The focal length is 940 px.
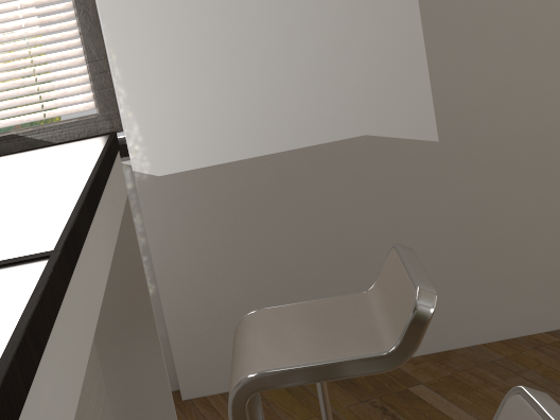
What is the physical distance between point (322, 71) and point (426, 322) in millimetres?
1736

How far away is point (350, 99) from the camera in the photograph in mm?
3442

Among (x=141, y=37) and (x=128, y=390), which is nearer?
(x=128, y=390)

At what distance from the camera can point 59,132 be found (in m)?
3.61

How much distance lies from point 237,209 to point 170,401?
0.79 metres

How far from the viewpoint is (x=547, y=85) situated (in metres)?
3.51

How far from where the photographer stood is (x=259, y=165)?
3454 millimetres

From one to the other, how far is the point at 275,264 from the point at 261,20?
2.92 ft

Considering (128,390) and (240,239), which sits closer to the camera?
(128,390)

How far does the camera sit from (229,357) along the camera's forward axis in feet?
11.8

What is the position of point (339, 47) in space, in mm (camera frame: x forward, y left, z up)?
(3399, -207, 572)

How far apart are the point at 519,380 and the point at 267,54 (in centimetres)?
143

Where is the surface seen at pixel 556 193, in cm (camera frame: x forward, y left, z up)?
(360, -101, 6)

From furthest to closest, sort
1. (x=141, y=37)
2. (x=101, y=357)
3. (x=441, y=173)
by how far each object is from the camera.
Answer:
1. (x=441, y=173)
2. (x=141, y=37)
3. (x=101, y=357)

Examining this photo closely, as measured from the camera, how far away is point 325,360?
6.10ft

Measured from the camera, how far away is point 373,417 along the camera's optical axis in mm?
3226

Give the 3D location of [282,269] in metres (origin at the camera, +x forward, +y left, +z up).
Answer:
(3.55, -0.01, -0.23)

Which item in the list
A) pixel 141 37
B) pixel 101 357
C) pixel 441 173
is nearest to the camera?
pixel 101 357

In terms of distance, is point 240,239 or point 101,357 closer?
point 101,357

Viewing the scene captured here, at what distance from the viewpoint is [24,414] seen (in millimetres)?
1000

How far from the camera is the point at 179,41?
333 centimetres

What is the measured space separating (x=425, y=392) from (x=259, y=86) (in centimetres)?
123

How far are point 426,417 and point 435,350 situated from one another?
54cm
